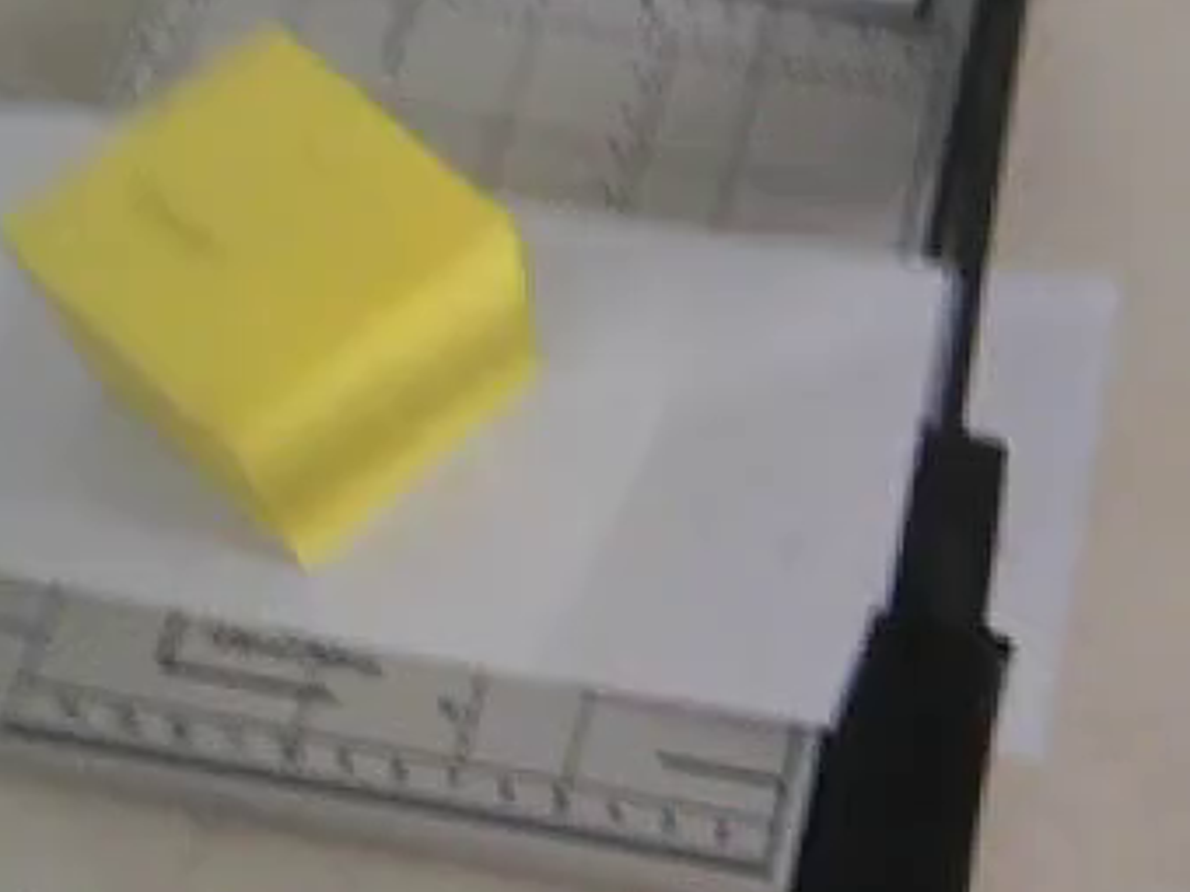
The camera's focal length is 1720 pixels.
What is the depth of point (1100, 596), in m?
0.381
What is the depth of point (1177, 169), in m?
0.423
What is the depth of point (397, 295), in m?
0.288
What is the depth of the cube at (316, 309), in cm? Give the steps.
Actual size ≈ 8.0 cm
Edges: (143, 109), (444, 456)
Apparent size = √((444 − 143)² + (456 − 109)²) = 459 px
Distance = focal length × actual size ÷ apparent size = 1720 × 8.0 ÷ 459 = 30.0 cm
